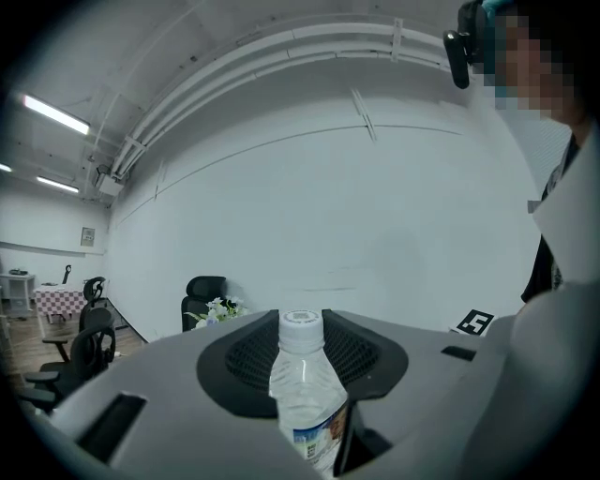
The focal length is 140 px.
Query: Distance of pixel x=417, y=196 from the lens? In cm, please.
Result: 69.4 centimeters
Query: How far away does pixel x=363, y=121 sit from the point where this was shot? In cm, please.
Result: 82.1 centimeters
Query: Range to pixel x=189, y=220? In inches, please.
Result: 43.6 inches
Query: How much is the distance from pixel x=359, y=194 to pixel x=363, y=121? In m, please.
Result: 0.638 meters
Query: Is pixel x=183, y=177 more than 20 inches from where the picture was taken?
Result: yes
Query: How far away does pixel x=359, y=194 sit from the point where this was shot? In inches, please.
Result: 30.7 inches
